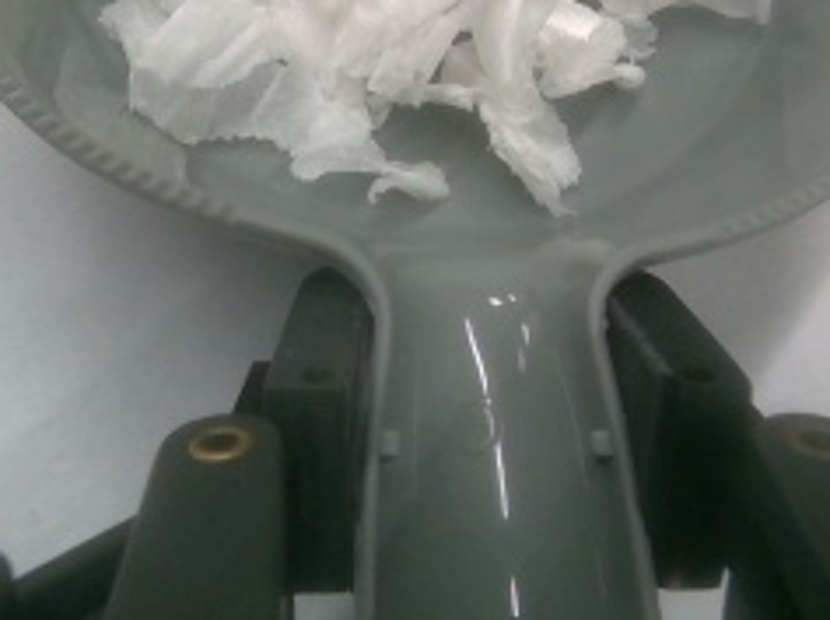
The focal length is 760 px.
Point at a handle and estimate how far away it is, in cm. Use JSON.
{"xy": [502, 579], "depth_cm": 7.1}
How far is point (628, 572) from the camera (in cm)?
7.2
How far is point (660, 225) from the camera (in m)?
0.11
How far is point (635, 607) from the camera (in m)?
0.07
